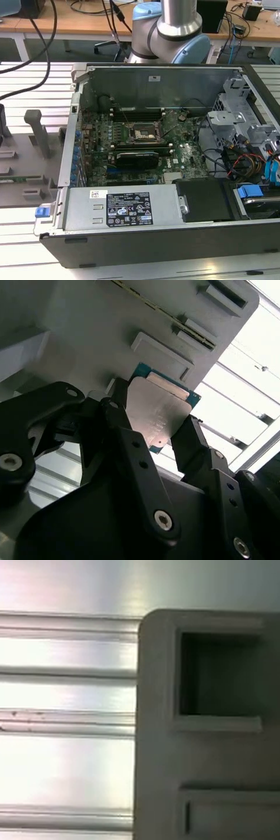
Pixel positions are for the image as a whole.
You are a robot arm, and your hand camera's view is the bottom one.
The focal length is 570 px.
From this vantage point, how far off is the surface at column 232, row 572, in inches? Return JSON.
Answer: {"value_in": 9.1}
Looking at this photo, what's the depth of the surface at column 144, row 572, in inches? Return JSON.
Answer: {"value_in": 9.3}
Report the point-to-point distance between the surface at column 157, row 707 and the surface at column 216, row 800. [inches] Return JSON.
Answer: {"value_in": 1.7}
How far is the surface at column 216, row 800 from where the picture was taken, in inches? Return JSON.
Answer: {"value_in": 8.4}
